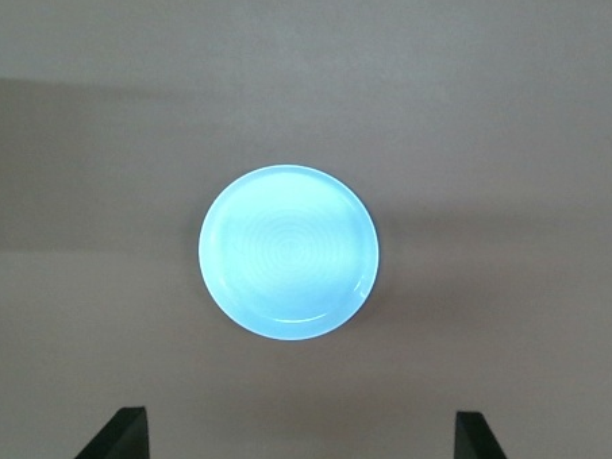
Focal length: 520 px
> In this picture, how far from the camera is the spot at column 231, row 177? Report lengths in mm. Tell me briefly.
Close to 548 millimetres.
> Along the viewing direction, how far away is the plate near column 289, row 254? Report lengths in mm. Tell me briefly.
It's roughly 549 millimetres from the lens.
> How far back from the lens is the spot at column 478, row 247? Report lengths in mm. Tell me briefly.
It's roughly 536 millimetres from the lens.
> Not the pixel distance, the real one: how far is the plate near column 289, row 254 from the spot at column 478, row 247? Report lengths in mm. Tell me briefly.
Around 198 millimetres, point to point.
> How far away from the viewer does the spot at column 491, row 380 sit? Report lengths in mm. Tell me briefly.
About 558 millimetres from the camera.
